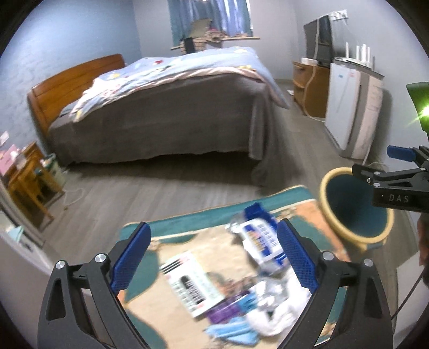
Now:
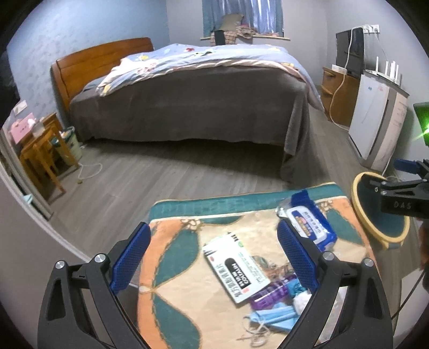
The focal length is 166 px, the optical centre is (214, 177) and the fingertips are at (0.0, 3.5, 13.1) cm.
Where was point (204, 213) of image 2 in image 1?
[163, 233]
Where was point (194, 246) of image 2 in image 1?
[155, 265]
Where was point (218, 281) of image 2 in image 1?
[175, 297]
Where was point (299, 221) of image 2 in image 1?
[251, 235]
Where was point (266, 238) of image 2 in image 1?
[222, 254]
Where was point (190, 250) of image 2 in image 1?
[152, 268]
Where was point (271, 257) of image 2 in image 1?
[228, 272]
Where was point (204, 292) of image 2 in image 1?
[166, 307]
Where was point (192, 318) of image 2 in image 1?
[159, 330]
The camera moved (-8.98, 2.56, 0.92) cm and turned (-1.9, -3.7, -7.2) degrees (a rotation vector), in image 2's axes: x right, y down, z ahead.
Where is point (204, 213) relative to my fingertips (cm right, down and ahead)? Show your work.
In image 1: (163, 233)
Lens distortion: too large to triangulate
Depth ≈ 36.1 cm
Right of the camera ≈ -2.2 cm
Down from the camera ≈ 8.0 cm
From the fingertips = (right, down, depth) - fingertips = (-2.2, 8.0, 36.1) - (0.0, 3.5, 13.1) = (-2.2, 4.5, 23.0) cm
Between the fingers? no
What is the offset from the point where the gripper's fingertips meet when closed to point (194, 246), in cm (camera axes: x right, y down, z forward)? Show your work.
In image 1: (155, 265)
Lens distortion: too large to triangulate
Depth ≈ 31.3 cm
Right of the camera ≈ -4.2 cm
Down from the camera ≈ 14.0 cm
From the fingertips = (right, down, depth) - fingertips = (-4.2, 14.0, 31.3) - (0.0, 3.5, 13.1) = (-4.2, 10.5, 18.2) cm
Between the fingers? no
